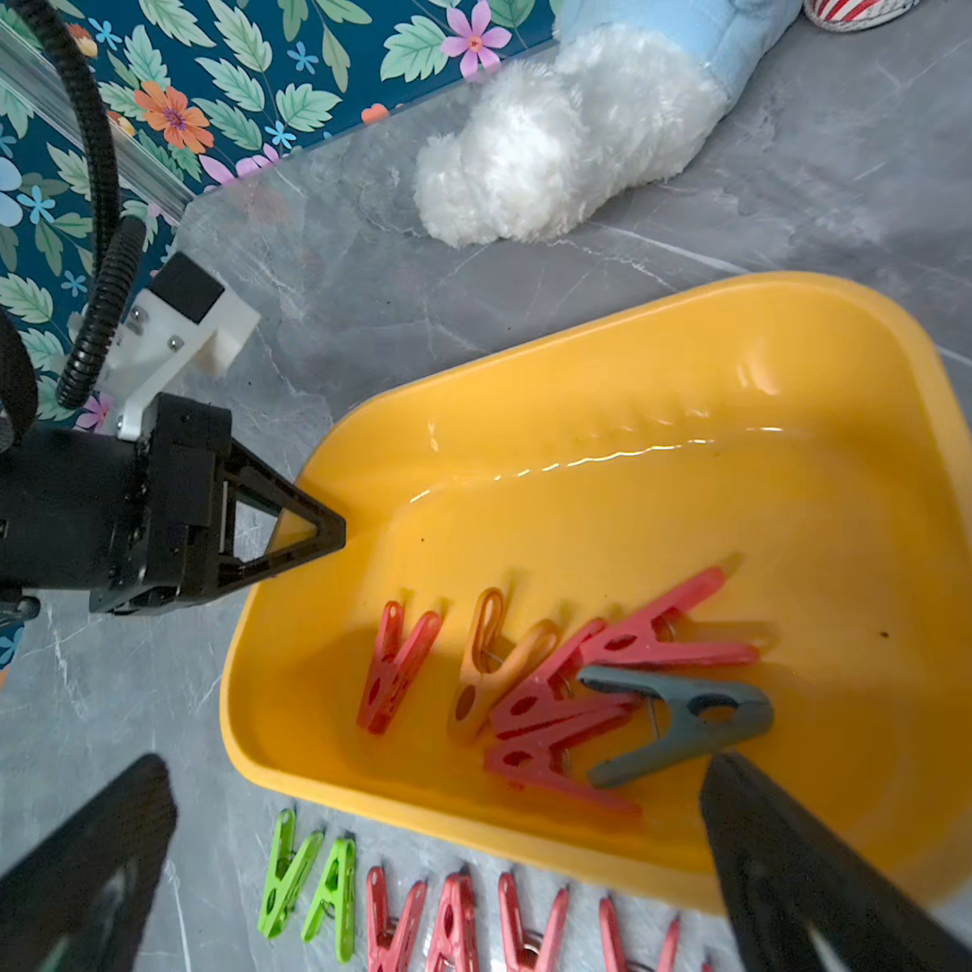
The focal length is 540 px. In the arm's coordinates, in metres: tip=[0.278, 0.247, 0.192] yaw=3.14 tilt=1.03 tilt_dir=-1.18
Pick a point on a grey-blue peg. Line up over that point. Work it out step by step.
Grey-blue peg: pixel (683, 715)
Spot straight below the gripper: (635, 773)
Gap right in the picture ≈ 0.021 m
Gap up in the picture ≈ 0.019 m
Picture right, in the arm's axes = (cos(yaw), sin(yaw)) = (cos(3.14), sin(3.14)) = (-1.000, 0.002)
Picture up, in the arm's axes = (-sin(yaw), cos(yaw)) = (-0.002, -1.000)
Move = gap right × picture right + gap up × picture up = 0.021 × (-1.000, 0.002) + 0.019 × (-0.002, -1.000) = (-0.021, -0.019) m
Goal = tip + move = (0.278, 0.247) + (-0.021, -0.019) = (0.257, 0.228) m
Distance to move = √((-0.021)² + (-0.019)²) = 0.028 m
Already lined up (within 0.02 m)? 0.028 ≥ 0.02, so no
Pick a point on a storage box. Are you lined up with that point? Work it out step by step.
Storage box: pixel (673, 522)
Spot straight below the gripper: (635, 773)
Gap right in the picture ≈ 0.029 m
Gap up in the picture ≈ 0.094 m
Picture right, in the arm's axes = (cos(yaw), sin(yaw)) = (cos(3.14), sin(3.14)) = (-1.000, 0.002)
Picture up, in the arm's axes = (-sin(yaw), cos(yaw)) = (-0.002, -1.000)
Move = gap right × picture right + gap up × picture up = 0.029 × (-1.000, 0.002) + 0.094 × (-0.002, -1.000) = (-0.029, -0.094) m
Goal = tip + move = (0.278, 0.247) + (-0.029, -0.094) = (0.249, 0.153) m
Distance to move = √((-0.029)² + (-0.094)²) = 0.098 m
Lined up (within 0.02 m)? 0.098 ≥ 0.02, so no
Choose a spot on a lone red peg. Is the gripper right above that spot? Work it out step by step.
Lone red peg: pixel (393, 673)
Spot straight below the gripper: (635, 773)
Gap right in the picture ≈ -0.115 m
Gap up in the picture ≈ 0.042 m
Picture right, in the arm's axes = (cos(yaw), sin(yaw)) = (cos(3.14), sin(3.14)) = (-1.000, 0.002)
Picture up, in the arm's axes = (-sin(yaw), cos(yaw)) = (-0.002, -1.000)
Move = gap right × picture right + gap up × picture up = -0.115 × (-1.000, 0.002) + 0.042 × (-0.002, -1.000) = (0.115, -0.042) m
Goal = tip + move = (0.278, 0.247) + (0.115, -0.042) = (0.393, 0.205) m
Distance to move = √(0.115² + (-0.042)²) = 0.122 m
Lined up (within 0.02 m)? 0.122 ≥ 0.02, so no
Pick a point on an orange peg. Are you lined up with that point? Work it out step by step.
Orange peg: pixel (489, 663)
Spot straight below the gripper: (635, 773)
Gap right in the picture ≈ -0.064 m
Gap up in the picture ≈ 0.044 m
Picture right, in the arm's axes = (cos(yaw), sin(yaw)) = (cos(3.14), sin(3.14)) = (-1.000, 0.002)
Picture up, in the arm's axes = (-sin(yaw), cos(yaw)) = (-0.002, -1.000)
Move = gap right × picture right + gap up × picture up = -0.064 × (-1.000, 0.002) + 0.044 × (-0.002, -1.000) = (0.064, -0.044) m
Goal = tip + move = (0.278, 0.247) + (0.064, -0.044) = (0.342, 0.203) m
Distance to move = √(0.064² + (-0.044)²) = 0.078 m
Lined up (within 0.02 m)? 0.078 ≥ 0.02, so no
